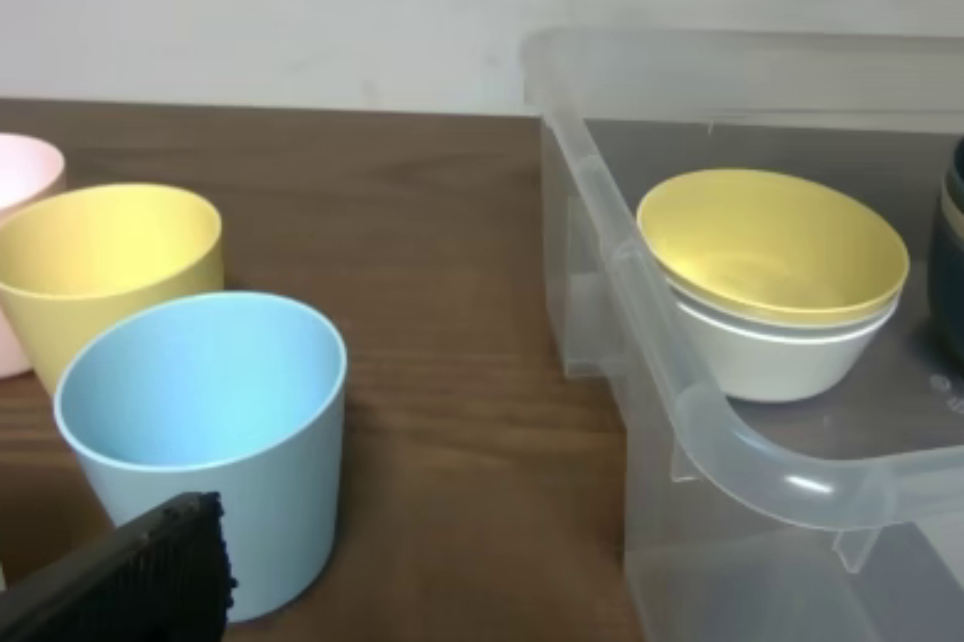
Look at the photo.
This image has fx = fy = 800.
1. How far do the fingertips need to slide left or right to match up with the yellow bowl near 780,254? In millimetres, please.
Estimate: 96 mm to the right.
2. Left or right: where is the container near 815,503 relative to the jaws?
Right, I think.
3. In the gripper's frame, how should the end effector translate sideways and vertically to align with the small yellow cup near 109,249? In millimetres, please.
The gripper should go 191 mm to the left and 66 mm down.
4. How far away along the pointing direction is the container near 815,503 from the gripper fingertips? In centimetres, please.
Roughly 4.3 cm ahead of the tips.
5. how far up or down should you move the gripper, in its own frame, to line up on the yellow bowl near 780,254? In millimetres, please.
The TCP, moving up or down in the gripper's own frame to center on the yellow bowl near 780,254, needs to go 111 mm down.
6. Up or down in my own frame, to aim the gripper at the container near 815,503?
For pointing at the container near 815,503, the required vertical shift in the gripper frame is down.
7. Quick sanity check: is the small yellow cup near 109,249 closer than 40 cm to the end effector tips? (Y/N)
Y
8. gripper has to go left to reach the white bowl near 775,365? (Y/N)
N
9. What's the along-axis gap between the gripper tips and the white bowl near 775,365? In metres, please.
0.209 m forward.
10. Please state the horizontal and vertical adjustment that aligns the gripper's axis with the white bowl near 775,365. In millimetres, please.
To line the gripper up with the white bowl near 775,365 in its own frame, it should move 77 mm to the right and 120 mm down.
